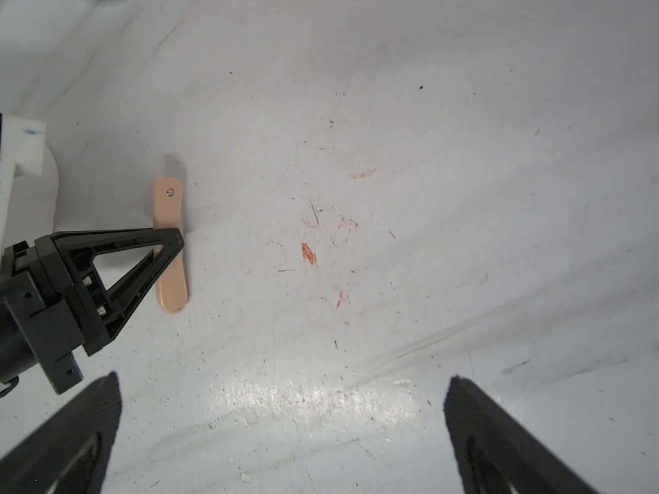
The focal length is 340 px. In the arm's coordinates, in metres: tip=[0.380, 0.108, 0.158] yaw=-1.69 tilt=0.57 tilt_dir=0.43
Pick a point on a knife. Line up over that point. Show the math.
Knife: pixel (174, 287)
Going straight down, the gripper lands at: (350, 287)
Error right in the image ≈ -0.137 m
Error up in the image ≈ -0.009 m
Image right, in the arm's axes = (cos(yaw), sin(yaw)) = (cos(-1.69), sin(-1.69)) = (-0.119, -0.993)
Image up, in the arm's axes = (-sin(yaw), cos(yaw)) = (0.993, -0.119)
Move = error right · image right + error up · image up = -0.137 · (-0.119, -0.993) + (-0.009) · (0.993, -0.119) = (0.007, 0.137) m
Target = tip + move = (0.380, 0.108) + (0.007, 0.137) = (0.387, 0.245) m
Distance to move = √(0.007² + 0.137²) = 0.137 m
Already lined up (within 0.02 m)? 0.137 ≥ 0.02, so no
